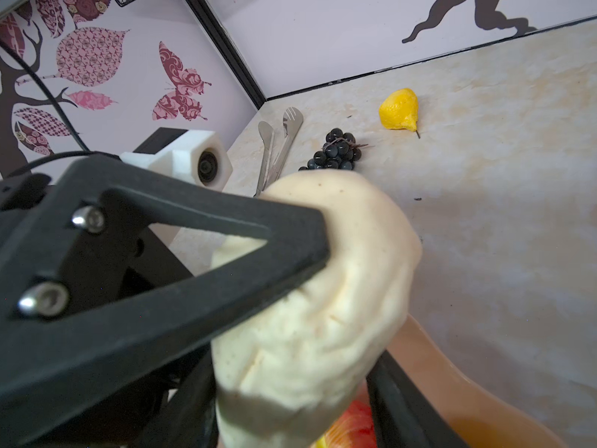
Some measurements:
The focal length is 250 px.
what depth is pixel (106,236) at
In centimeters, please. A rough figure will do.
7
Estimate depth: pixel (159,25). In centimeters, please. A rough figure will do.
58
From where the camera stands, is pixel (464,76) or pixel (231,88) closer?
pixel (464,76)
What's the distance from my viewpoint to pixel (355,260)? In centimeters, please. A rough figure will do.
7
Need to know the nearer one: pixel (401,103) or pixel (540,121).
pixel (540,121)
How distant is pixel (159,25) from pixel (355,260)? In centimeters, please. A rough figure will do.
77
